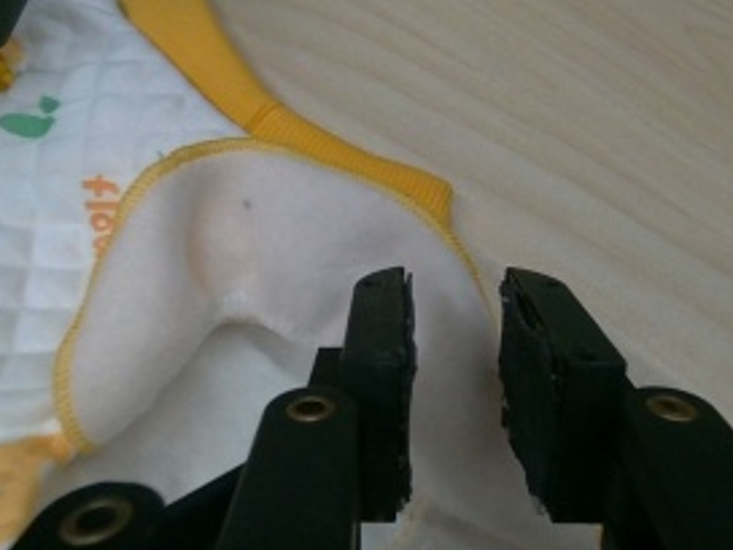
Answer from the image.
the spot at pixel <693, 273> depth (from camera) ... 14.6 cm
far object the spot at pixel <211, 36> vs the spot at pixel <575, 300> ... the spot at pixel <211, 36>
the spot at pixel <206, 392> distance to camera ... 12.2 cm
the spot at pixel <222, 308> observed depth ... 11.5 cm
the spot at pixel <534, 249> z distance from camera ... 15.1 cm
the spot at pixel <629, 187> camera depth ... 15.6 cm
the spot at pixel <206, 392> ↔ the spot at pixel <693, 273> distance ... 12.2 cm
